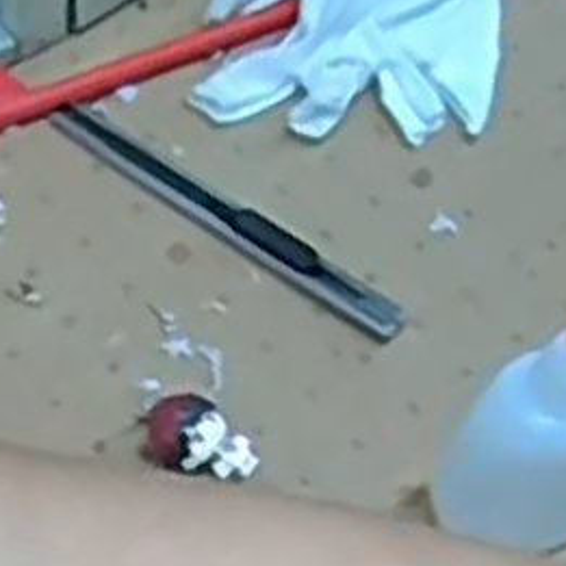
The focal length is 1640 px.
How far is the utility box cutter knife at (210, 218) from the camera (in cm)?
48.0
